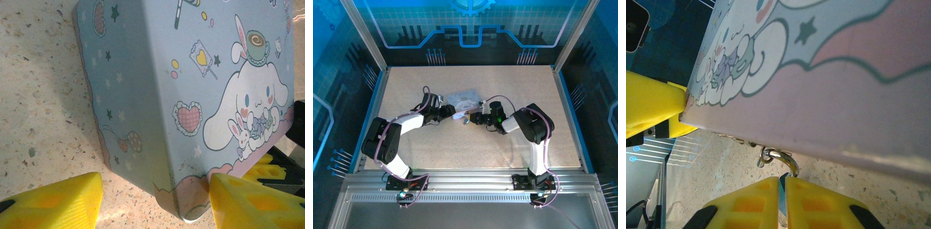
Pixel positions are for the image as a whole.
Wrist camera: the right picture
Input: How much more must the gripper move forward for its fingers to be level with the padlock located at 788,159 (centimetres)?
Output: Around 2.0 cm
